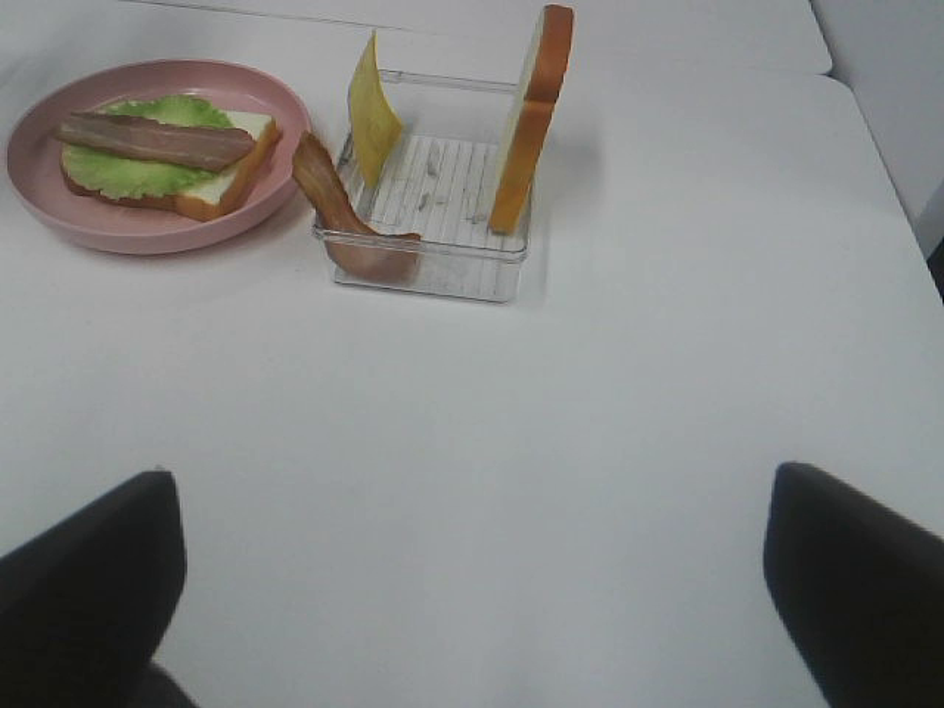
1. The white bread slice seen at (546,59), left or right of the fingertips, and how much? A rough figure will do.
5 cm right
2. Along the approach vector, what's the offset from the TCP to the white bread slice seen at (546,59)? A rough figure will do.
Approx. 34 cm
